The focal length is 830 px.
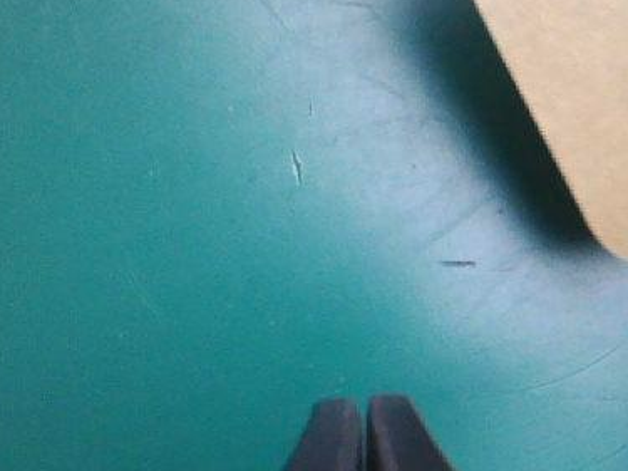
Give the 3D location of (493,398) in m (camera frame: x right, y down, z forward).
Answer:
(0.047, 0.043, 0.217)

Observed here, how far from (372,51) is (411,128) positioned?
2.3cm

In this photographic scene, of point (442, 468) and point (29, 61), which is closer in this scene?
point (442, 468)

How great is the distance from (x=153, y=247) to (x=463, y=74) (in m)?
0.094

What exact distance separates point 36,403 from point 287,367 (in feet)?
0.220

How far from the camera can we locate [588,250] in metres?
0.216

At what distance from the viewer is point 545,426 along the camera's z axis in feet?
0.708

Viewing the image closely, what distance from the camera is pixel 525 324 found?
0.216 m

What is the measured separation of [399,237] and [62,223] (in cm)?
9.0

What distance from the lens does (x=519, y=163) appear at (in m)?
0.217

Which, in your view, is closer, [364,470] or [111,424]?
[364,470]

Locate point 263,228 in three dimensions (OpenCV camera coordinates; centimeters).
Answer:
(-1.3, -0.2, 22.1)

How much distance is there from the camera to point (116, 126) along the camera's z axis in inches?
8.82

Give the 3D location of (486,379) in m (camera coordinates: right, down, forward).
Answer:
(0.046, 0.038, 0.217)

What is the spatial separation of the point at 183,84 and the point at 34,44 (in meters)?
0.041

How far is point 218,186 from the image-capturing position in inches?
8.74

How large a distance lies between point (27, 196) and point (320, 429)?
148 millimetres

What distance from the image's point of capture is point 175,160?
0.223m

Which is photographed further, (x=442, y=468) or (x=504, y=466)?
(x=504, y=466)

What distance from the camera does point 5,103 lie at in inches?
8.90

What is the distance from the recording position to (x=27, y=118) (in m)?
0.226
